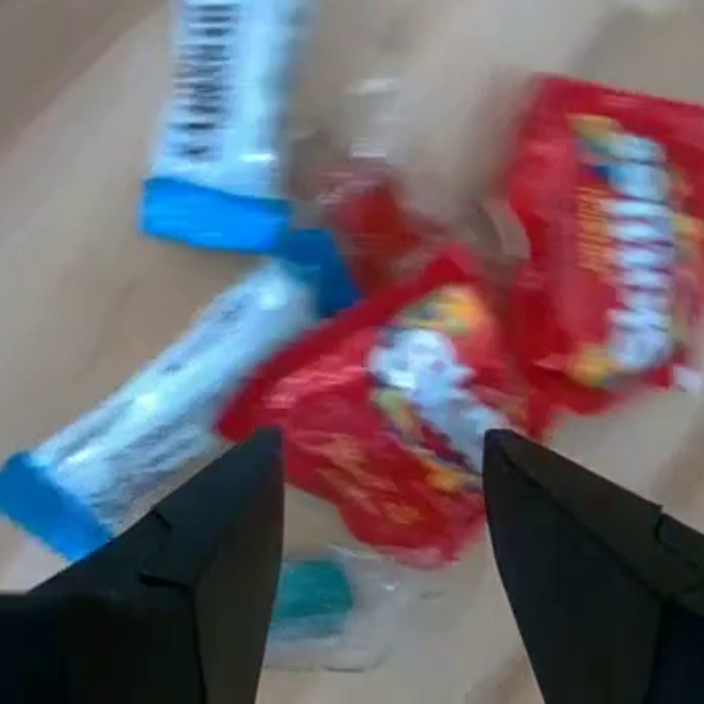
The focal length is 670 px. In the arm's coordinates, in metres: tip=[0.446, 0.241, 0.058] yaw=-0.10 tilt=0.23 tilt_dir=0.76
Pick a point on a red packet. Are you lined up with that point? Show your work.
Red packet: pixel (386, 393)
Spot straight below the gripper: (352, 406)
Gap right in the image ≈ 0.007 m
Gap up in the image ≈ 0.003 m
Image right, in the arm's axes = (cos(yaw), sin(yaw)) = (cos(-0.10), sin(-0.10)) = (0.995, -0.100)
Image up, in the arm's axes = (-sin(yaw), cos(yaw)) = (0.100, 0.995)
Move = gap right × image right + gap up × image up = 0.007 × (0.995, -0.100) + 0.003 × (0.100, 0.995) = (0.007, 0.002) m
Target = tip + move = (0.446, 0.241) + (0.007, 0.002) = (0.453, 0.243) m
Distance to move = √(0.007² + 0.002²) = 0.007 m
Lined up (within 0.02 m)? 0.007 < 0.02, so yes
